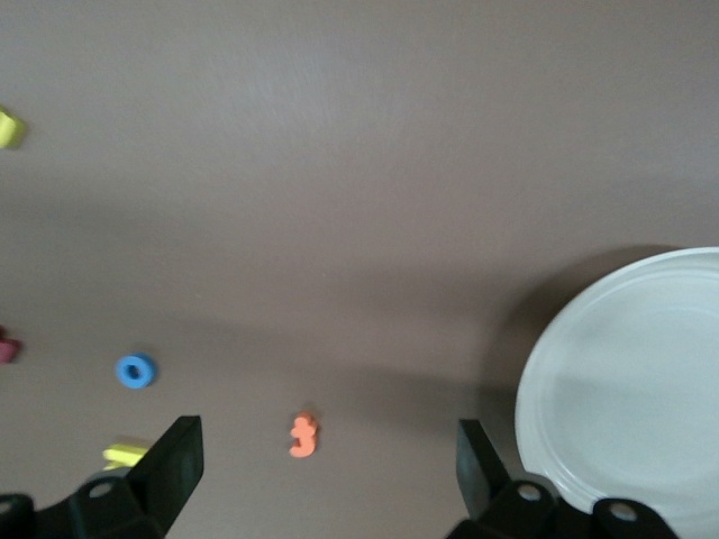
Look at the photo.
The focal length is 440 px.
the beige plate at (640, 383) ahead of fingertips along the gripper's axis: 10cm.
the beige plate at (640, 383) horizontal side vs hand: Right.
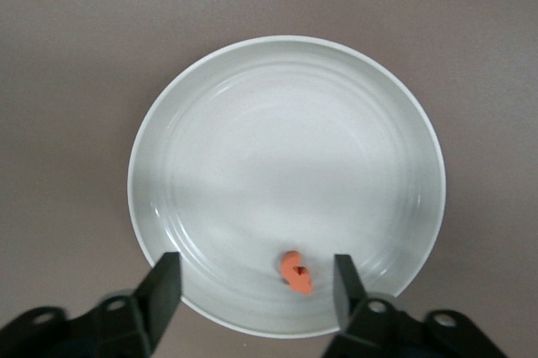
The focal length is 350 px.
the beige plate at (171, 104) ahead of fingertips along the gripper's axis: 6cm.
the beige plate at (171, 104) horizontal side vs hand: Left.
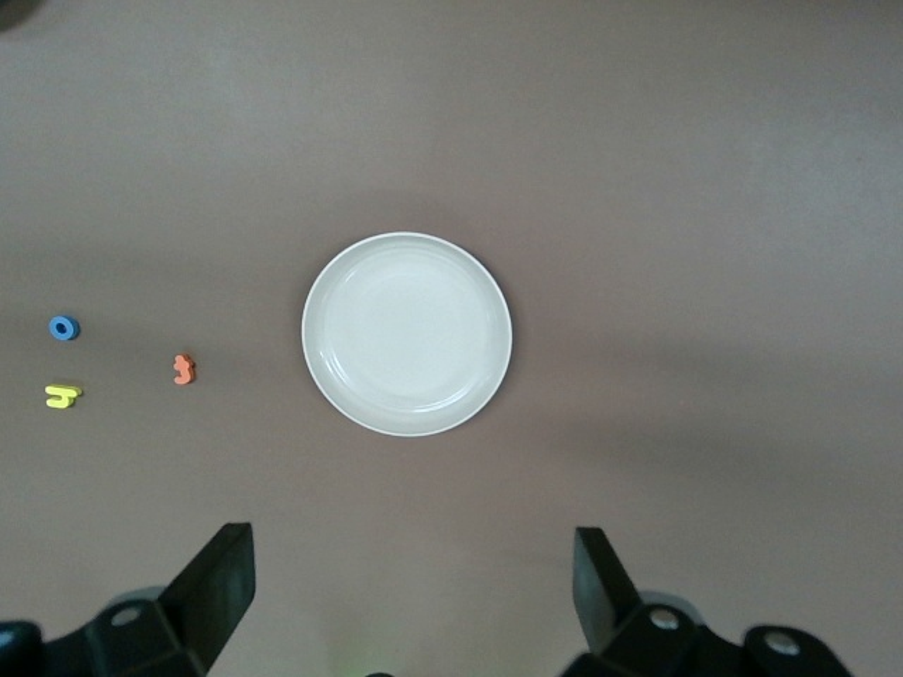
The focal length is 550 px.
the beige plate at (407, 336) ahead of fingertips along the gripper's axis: 38cm.
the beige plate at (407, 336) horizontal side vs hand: Left.
